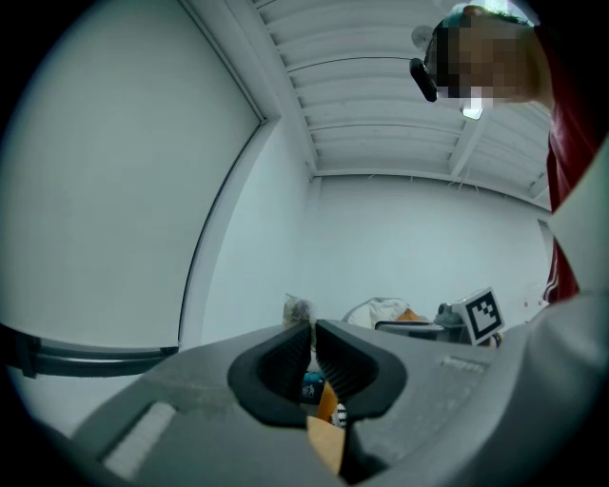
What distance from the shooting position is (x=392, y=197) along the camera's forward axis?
5.449 feet

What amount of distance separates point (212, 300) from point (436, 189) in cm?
266.6

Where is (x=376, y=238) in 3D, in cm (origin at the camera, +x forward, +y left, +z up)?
(156.8, -79.9, 7.6)

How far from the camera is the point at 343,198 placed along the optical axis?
1.84 meters

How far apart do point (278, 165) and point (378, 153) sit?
4.460ft

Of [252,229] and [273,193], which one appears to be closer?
[252,229]

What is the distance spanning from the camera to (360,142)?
151.5 centimetres

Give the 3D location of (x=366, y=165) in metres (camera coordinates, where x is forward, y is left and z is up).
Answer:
(1.698, -0.794, 1.056)

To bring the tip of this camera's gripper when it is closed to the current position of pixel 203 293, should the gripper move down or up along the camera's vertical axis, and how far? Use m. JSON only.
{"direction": "down", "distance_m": 0.212}

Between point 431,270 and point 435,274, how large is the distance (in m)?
0.06

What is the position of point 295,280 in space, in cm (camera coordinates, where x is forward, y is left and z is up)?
(163.8, 13.8, -41.3)

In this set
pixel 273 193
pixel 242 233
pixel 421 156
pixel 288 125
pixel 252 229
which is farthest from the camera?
pixel 421 156

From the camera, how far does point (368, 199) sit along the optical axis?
1.74 metres

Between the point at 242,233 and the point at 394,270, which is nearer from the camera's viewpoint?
the point at 242,233

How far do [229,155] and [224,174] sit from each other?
168mm

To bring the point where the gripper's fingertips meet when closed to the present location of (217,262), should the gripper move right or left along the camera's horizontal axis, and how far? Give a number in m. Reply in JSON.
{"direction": "left", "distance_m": 0.494}

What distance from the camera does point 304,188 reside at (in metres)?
1.81

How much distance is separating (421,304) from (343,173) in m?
1.88

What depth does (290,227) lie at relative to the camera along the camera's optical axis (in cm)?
151.2

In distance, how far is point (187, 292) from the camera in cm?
68.7

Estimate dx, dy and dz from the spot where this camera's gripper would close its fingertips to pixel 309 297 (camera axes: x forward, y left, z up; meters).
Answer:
(1.426, -0.019, -0.530)

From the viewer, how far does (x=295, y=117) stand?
1.21 meters

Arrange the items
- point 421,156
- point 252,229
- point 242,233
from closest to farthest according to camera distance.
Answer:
point 242,233 < point 252,229 < point 421,156

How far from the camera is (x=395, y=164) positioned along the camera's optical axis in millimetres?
1584

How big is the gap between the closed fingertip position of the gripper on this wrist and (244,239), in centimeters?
89.0

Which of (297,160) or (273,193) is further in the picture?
(297,160)

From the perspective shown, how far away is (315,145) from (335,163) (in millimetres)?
375
